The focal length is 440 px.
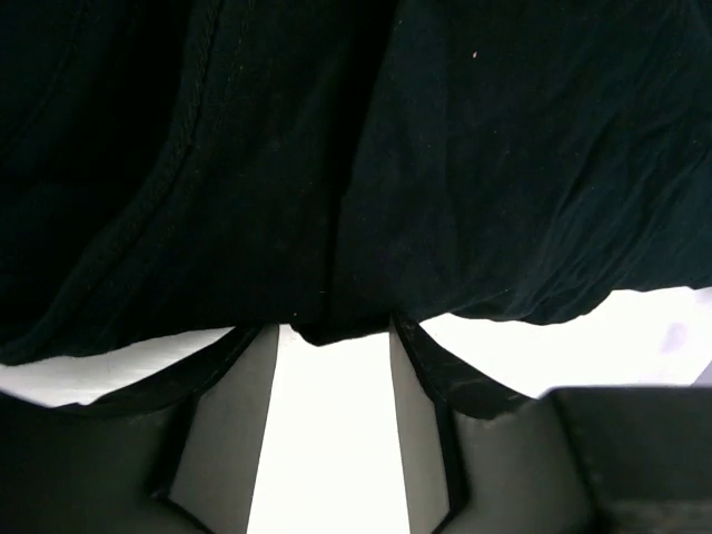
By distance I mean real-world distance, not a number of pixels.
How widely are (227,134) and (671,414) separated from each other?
8.5cm

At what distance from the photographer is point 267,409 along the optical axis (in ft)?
0.446

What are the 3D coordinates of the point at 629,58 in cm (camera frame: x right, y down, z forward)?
(9.7, -7.4, 14.9)

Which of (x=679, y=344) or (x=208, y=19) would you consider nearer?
(x=208, y=19)

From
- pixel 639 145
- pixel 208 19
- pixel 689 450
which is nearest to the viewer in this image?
pixel 689 450

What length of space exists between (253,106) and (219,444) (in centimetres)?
7.0

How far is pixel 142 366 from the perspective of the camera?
13.4 centimetres

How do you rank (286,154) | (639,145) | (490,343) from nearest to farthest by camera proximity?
(286,154)
(639,145)
(490,343)

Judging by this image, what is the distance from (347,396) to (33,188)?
152 millimetres

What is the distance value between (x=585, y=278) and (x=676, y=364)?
0.451m

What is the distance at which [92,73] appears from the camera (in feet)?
0.267

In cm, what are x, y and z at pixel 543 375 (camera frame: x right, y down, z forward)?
(14.3, 7.6, 31.7)

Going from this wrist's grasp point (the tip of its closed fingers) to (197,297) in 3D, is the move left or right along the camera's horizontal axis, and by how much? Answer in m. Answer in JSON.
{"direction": "left", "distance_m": 0.032}

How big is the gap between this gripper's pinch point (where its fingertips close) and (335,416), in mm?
77

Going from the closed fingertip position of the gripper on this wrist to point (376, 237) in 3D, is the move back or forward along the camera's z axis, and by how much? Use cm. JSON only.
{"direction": "back", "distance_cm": 2.5}

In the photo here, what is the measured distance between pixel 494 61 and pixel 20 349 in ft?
0.446

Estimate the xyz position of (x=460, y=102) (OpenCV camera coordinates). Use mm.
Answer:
(32, -49, 125)

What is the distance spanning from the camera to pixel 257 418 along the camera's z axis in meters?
0.123

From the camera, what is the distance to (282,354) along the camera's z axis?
0.548 ft

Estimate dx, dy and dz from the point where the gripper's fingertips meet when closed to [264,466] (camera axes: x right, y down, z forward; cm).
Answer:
(-3.2, 7.2, 4.8)

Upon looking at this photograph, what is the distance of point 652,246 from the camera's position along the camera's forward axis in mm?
218

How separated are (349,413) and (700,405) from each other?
0.620 ft

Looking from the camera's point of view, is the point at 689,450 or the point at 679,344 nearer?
the point at 689,450

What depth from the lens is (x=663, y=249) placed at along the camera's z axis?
233 mm

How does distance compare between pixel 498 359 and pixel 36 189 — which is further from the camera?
pixel 498 359

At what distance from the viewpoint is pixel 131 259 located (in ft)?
0.270

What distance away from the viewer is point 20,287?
9.2 cm
